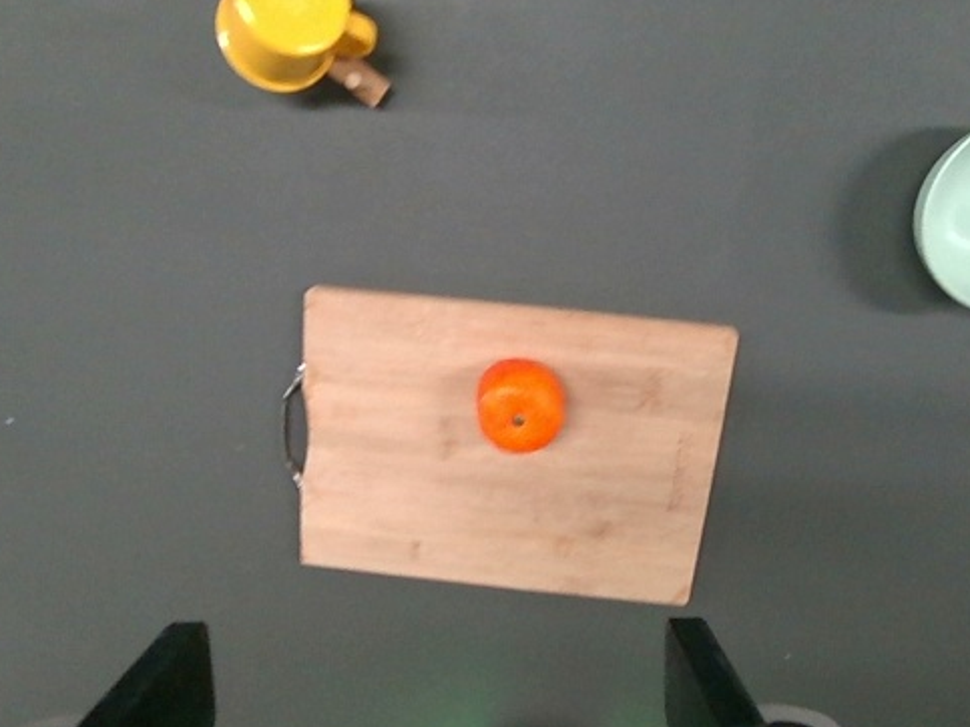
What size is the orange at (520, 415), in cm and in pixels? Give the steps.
Physical size ≈ 6.9 cm
Opposite edges: (520, 358), (520, 452)
Size in pixels = 452 − 358 = 94 px
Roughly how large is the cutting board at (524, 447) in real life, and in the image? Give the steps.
Physical size ≈ 32.3 cm
Opposite edges: (308, 425), (714, 467)
Size in pixels = √((714 − 308)² + (467 − 425)²) = 408 px
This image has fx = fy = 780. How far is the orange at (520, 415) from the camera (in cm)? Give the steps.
Depth = focal length × physical size / size in pixels = 780 × 6.9 / 94 = 57.3 cm
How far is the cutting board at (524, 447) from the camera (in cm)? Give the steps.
Depth = focal length × physical size / size in pixels = 780 × 32.3 / 408 = 61.7 cm
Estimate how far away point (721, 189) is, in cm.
56.5
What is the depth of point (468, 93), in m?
0.557
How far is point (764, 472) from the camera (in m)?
0.624
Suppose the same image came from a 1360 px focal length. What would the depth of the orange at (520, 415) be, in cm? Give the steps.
Depth = focal length × physical size / size in pixels = 1360 × 6.9 / 94 = 99.8 cm
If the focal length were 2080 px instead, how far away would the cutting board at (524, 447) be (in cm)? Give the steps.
Depth = focal length × physical size / size in pixels = 2080 × 32.3 / 408 = 164.7 cm
